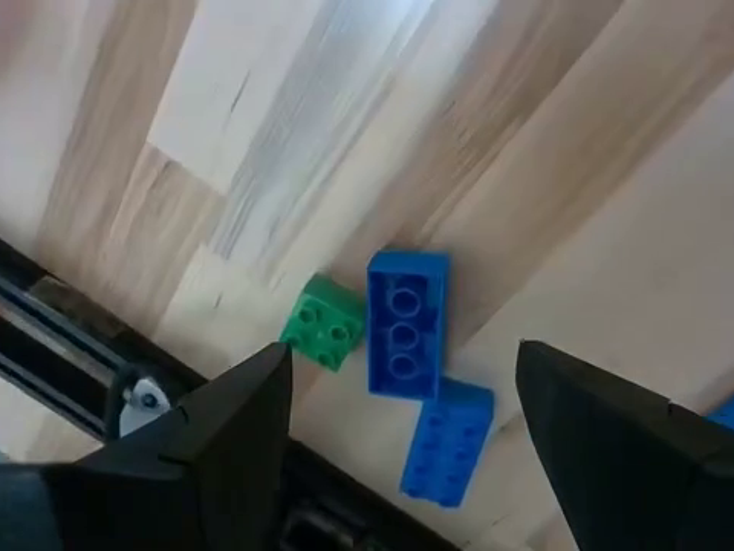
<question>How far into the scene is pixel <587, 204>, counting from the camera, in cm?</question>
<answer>20.1 cm</answer>
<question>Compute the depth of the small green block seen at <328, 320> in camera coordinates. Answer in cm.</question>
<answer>22.6 cm</answer>
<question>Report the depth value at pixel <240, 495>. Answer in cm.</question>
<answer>7.3 cm</answer>
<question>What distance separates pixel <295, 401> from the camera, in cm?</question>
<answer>27.8 cm</answer>
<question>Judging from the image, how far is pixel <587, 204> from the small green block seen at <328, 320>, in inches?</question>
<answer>4.7 in</answer>
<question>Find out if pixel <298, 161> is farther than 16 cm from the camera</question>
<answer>yep</answer>
